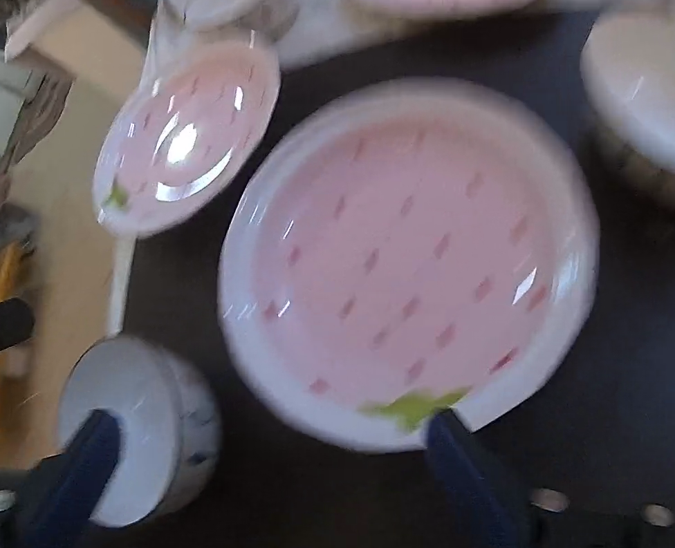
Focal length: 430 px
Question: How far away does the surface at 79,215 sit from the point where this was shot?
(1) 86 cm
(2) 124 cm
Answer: 2

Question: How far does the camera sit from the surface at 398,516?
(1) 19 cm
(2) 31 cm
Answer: 1

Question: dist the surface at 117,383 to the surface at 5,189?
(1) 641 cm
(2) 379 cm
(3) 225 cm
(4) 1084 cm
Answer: 3

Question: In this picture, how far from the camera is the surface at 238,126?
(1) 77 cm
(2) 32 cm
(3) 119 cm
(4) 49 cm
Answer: 2

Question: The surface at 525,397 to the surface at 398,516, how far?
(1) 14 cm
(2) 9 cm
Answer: 2

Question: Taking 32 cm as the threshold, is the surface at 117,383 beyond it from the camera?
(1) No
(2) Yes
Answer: 1

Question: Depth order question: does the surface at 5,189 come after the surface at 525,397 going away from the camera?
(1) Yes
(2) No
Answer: 1

